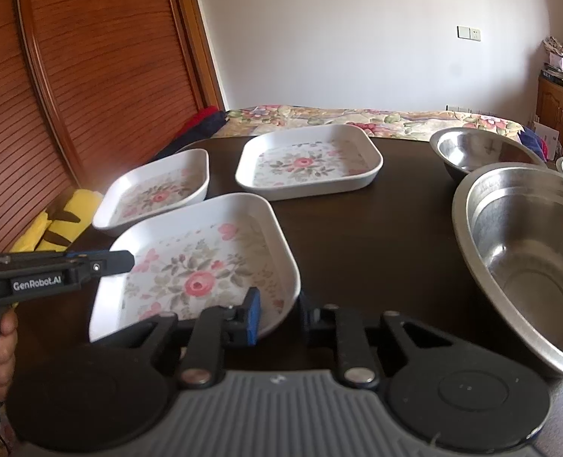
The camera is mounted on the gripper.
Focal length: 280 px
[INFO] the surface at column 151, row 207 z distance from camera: 29 centimetres
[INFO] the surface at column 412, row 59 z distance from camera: 147 centimetres
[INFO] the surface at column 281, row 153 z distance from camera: 33 centimetres
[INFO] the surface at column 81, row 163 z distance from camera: 68 centimetres
